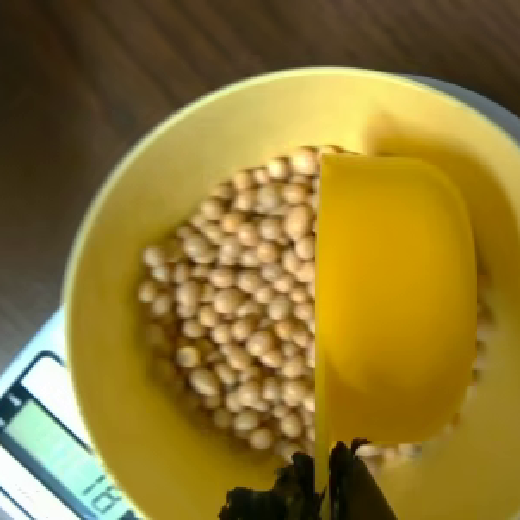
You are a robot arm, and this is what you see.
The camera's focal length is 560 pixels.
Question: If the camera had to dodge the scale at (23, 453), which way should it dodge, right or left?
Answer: right

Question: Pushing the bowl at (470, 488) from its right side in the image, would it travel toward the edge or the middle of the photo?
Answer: the middle

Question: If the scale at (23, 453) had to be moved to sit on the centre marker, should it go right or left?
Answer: right

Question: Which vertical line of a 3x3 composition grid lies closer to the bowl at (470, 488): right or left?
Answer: right

